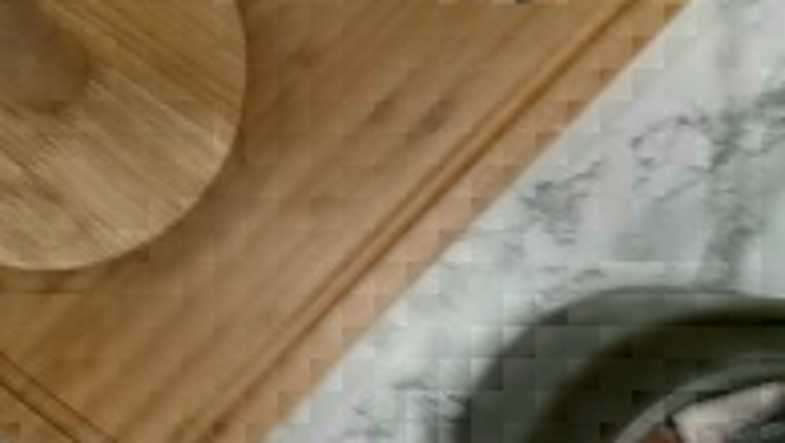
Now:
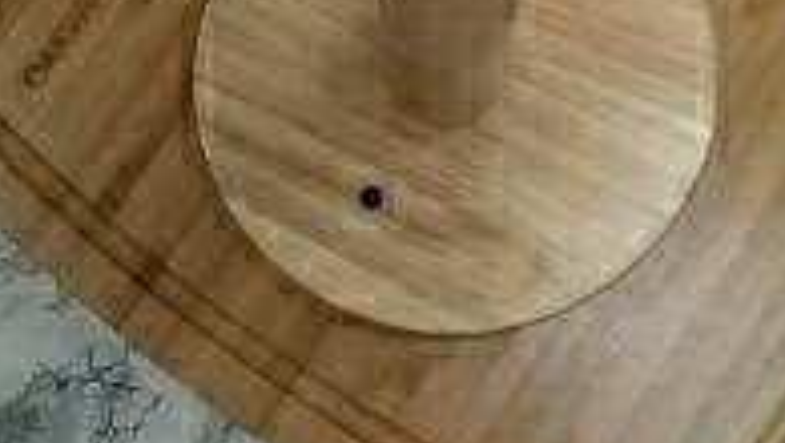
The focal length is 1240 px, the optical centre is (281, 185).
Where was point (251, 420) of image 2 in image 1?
out of view
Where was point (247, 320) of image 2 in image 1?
out of view
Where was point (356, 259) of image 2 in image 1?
out of view
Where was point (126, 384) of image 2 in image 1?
out of view
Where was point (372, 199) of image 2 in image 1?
out of view
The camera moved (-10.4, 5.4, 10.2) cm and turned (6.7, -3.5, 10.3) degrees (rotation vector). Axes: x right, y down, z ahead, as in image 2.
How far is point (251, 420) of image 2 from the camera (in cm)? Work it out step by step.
In image 1: out of view, so can't triangulate
Depth ≈ 35.8 cm
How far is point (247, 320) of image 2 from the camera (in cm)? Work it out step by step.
In image 1: out of view, so can't triangulate
Depth ≈ 36.2 cm
